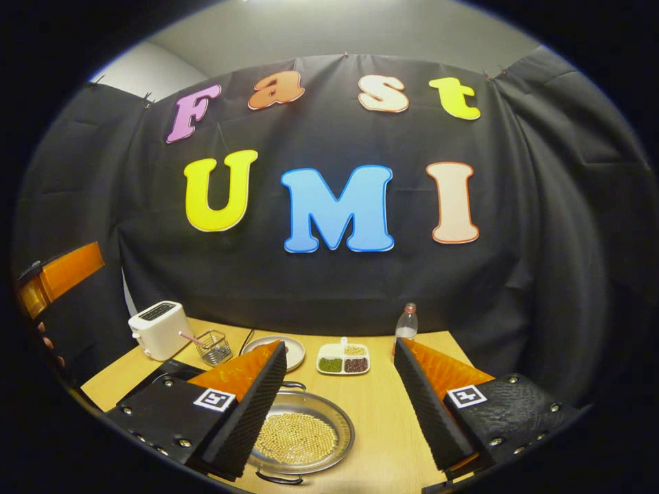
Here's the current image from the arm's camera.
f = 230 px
Need depth of the bottle at pixel (406,324) from the camera.
(A) 255.8 centimetres
(B) 557.4 centimetres
(C) 117.4 centimetres
(D) 53.9 centimetres
(D)
What's the camera depth reading for point (336,144)?
(A) 61.5 centimetres
(B) 101.5 centimetres
(C) 167.7 centimetres
(A)
Of point (277,299) and the white toaster at pixel (157,331), which one is farther from the camera?
(A) point (277,299)
(B) the white toaster at pixel (157,331)
(A)
How far into the scene is the divided dish at pixel (343,359), counting from the camera?
(A) 12.1 centimetres
(B) 5.5 centimetres
(C) 57.7 centimetres
(D) 26.4 centimetres
(C)
Need depth of point (499,356) from the camera.
(A) 91.8 centimetres
(B) 60.0 centimetres
(B)
Say the depth of point (373,148).
(A) 60.3 centimetres
(B) 35.1 centimetres
(A)
does point (374,123) sit closer to the lens than point (481,380) does
(A) No
(B) Yes
(A)
